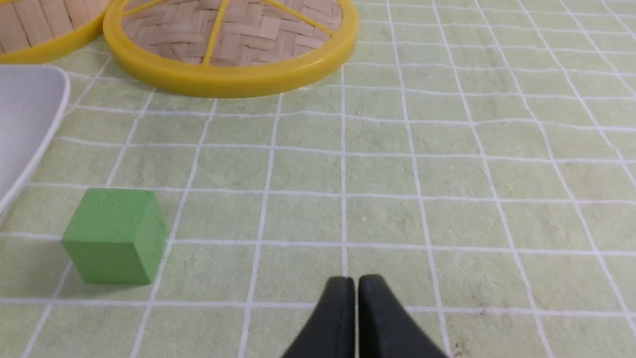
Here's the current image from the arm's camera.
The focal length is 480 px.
Operator: What is the depth value of point (218,181) (mm)? Format: JSON
Robot: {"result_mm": 310}
Operator: I want to know how far point (498,12) is from the camera. (Unit: mm) Format: JSON
Robot: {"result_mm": 511}
Operator: How much deeper does point (101,12) sit in the image than point (408,150) (mm)? Format: JSON
Robot: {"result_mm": 106}
Operator: Find out if point (358,178) is farther than 100 mm from the camera
Format: JSON
Robot: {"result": true}
Operator: Pick the nearer of point (1,295) and point (131,65). Format: JSON
Robot: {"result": "point (1,295)"}
